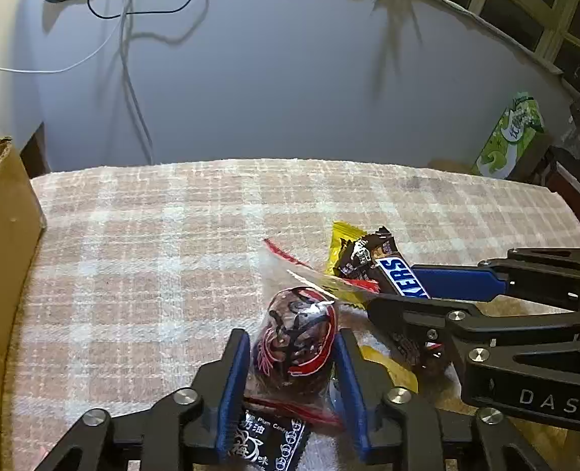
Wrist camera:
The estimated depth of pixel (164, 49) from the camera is 41.2cm.
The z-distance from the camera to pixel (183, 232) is 15.6cm.
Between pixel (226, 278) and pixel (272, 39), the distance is 46.4cm.
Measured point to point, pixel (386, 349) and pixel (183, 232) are 11.6cm apart.
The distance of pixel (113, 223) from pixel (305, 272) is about 10.8cm.
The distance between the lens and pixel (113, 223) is 15.1cm.
